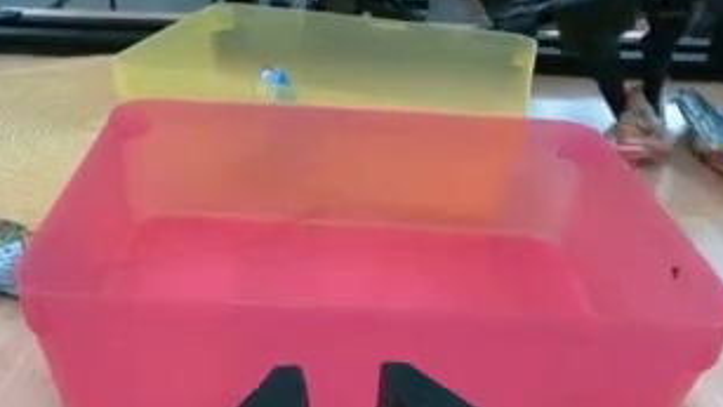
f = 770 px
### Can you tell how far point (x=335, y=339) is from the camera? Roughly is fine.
11 in

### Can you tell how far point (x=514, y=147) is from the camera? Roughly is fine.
17 in

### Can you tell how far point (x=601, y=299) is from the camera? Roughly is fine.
15 in

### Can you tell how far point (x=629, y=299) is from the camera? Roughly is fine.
14 in

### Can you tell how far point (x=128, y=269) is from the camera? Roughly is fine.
15 in

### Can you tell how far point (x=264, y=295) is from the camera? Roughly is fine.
15 in

